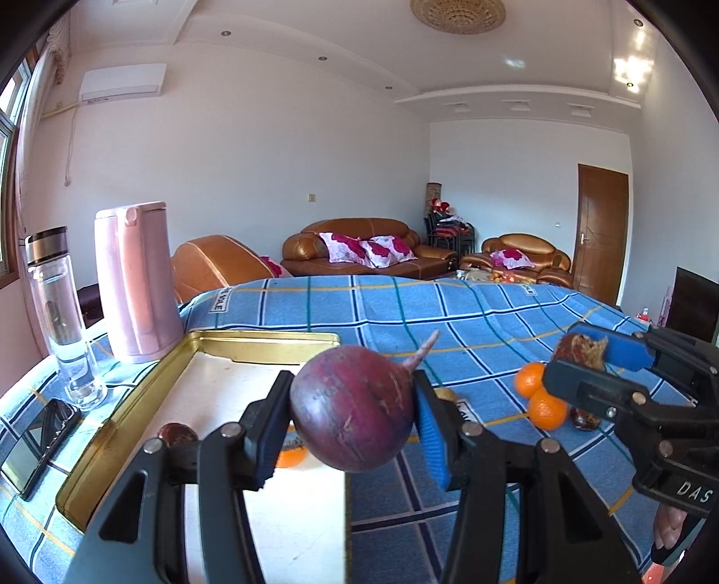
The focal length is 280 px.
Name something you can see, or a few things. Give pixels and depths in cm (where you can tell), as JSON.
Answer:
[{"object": "pale stalk", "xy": [422, 351]}, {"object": "black phone", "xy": [39, 443]}, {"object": "small dark brown fruit", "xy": [177, 434], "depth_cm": 17.1}, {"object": "tall pink kettle", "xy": [135, 280], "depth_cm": 24.9}, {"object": "metal cap", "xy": [47, 246]}]

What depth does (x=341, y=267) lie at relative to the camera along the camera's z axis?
2.345 m

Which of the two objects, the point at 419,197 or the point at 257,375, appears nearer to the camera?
the point at 257,375

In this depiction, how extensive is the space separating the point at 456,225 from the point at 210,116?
11.537ft

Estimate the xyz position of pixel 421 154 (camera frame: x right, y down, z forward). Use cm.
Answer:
(117.9, -258.2, 402.3)

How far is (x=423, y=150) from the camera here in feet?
13.275

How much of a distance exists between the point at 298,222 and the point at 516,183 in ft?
10.829

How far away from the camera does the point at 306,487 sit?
0.171 meters

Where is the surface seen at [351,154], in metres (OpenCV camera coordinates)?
(0.002, -1.913, 3.075)

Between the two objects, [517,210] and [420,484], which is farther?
[517,210]

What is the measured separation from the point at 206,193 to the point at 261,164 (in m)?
0.630

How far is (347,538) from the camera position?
0.332 feet

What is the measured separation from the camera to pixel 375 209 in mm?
3589

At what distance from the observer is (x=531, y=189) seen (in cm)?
321.8

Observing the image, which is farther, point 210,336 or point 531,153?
point 531,153

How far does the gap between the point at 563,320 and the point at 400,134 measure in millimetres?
4139

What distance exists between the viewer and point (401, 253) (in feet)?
10.067

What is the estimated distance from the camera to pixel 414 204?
4.189 meters
